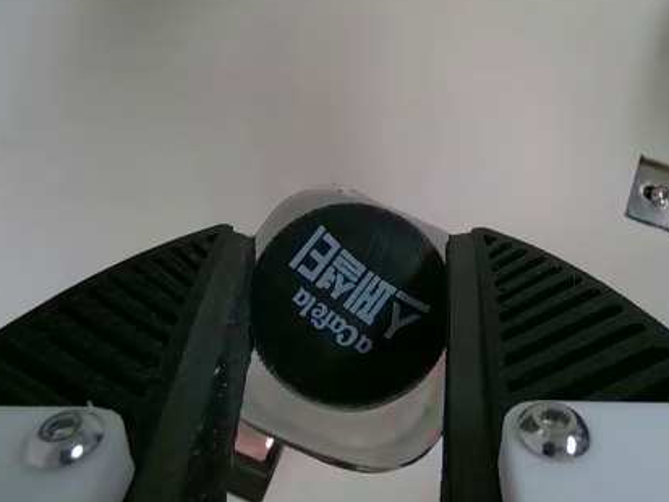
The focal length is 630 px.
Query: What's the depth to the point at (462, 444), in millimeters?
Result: Around 78 mm
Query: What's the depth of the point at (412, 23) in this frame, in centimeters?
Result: Around 35.8 cm
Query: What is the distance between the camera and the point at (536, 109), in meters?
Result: Around 0.342 m
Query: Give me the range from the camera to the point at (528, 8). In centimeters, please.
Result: Around 35.6 cm
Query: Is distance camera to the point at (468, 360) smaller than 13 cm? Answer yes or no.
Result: Yes
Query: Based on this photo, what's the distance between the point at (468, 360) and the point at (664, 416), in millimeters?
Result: Around 28 mm
